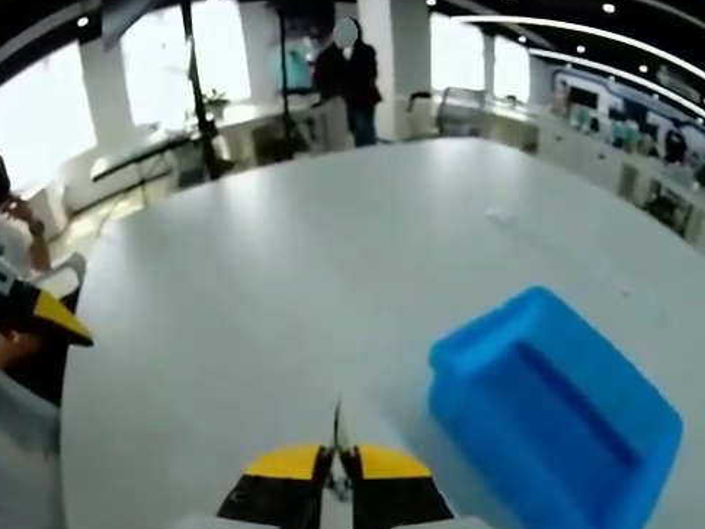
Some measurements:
Report the depth value at point (x=243, y=73). (Unit: feet) Round it. Digits only. 10
Which is closest to the camera between point (x=166, y=58) and point (x=311, y=503)? point (x=311, y=503)
Which one is closer to the lens, point (x=138, y=396) or point (x=399, y=121), in this image? point (x=138, y=396)
Distance of point (x=114, y=182) from camera < 6 feet? (Y/N) N.
If I drew a straight line from point (x=114, y=182) to point (x=399, y=121), how long would it be (feet)? Round it. Digits only. 11
does point (x=167, y=459) exceed 1 foot in distance from the camera
(Y/N) N.
Estimate the true distance between point (x=243, y=73) and point (x=311, y=503). (Unit: feet) Round it. Digits only. 13
